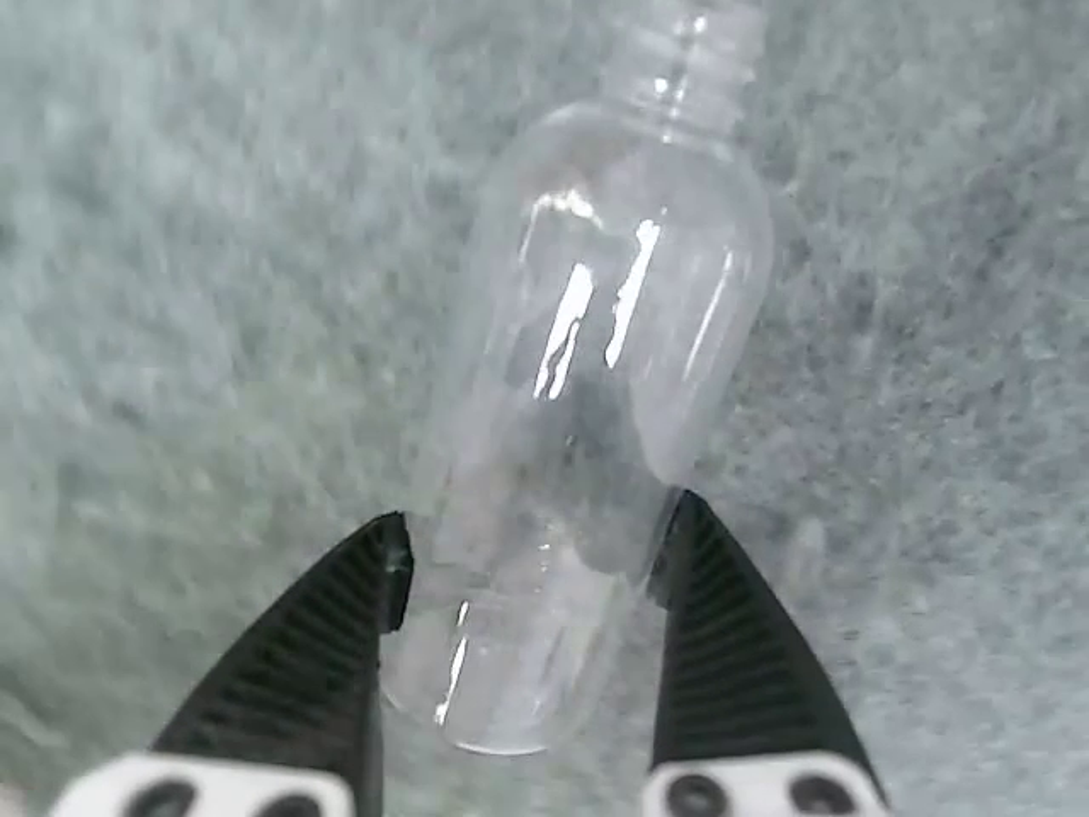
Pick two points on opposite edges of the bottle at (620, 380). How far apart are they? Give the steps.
Real span ~ 4.7 cm
Edge pixels: (453, 339), (719, 405)
Span in the image = sqrt((719 - 453)**2 + (405 - 339)**2) = 274 px
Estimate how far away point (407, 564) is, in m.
0.12
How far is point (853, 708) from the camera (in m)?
0.17
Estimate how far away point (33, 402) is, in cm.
14.0
